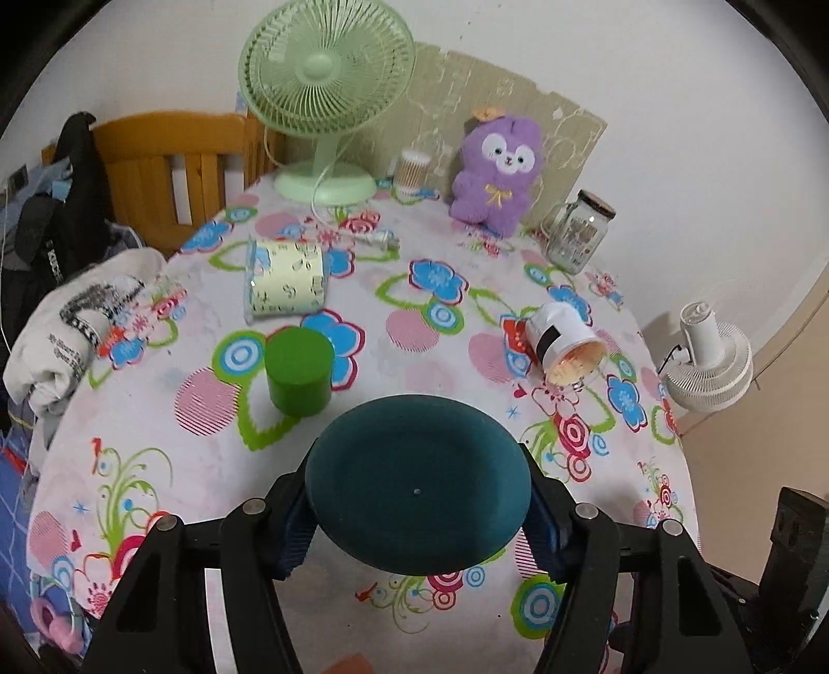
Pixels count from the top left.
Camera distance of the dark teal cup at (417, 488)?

The depth of the dark teal cup at (417, 488) is 7.4cm.

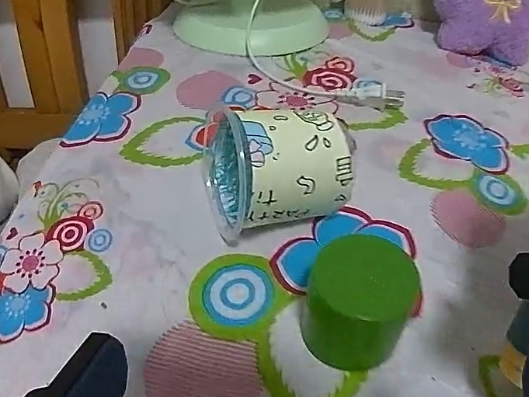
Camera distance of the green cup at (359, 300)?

The depth of the green cup at (359, 300) is 20.1cm.

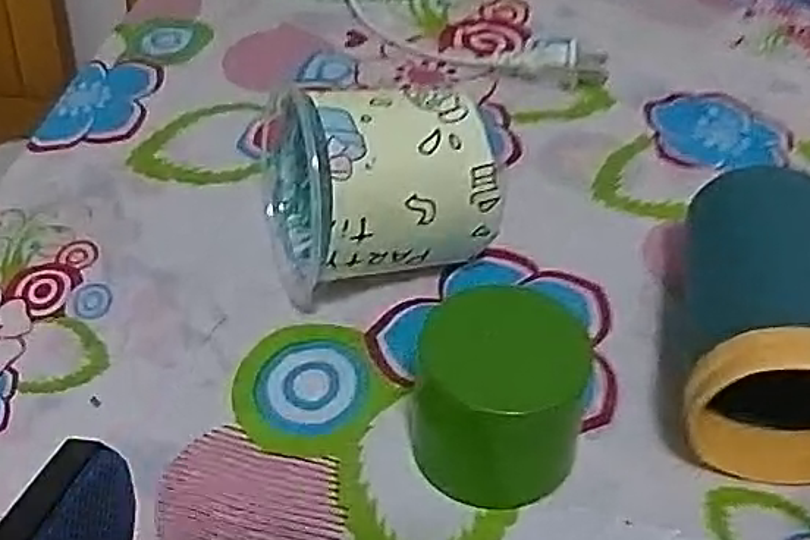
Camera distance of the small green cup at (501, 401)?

The depth of the small green cup at (501, 401) is 23.5cm.

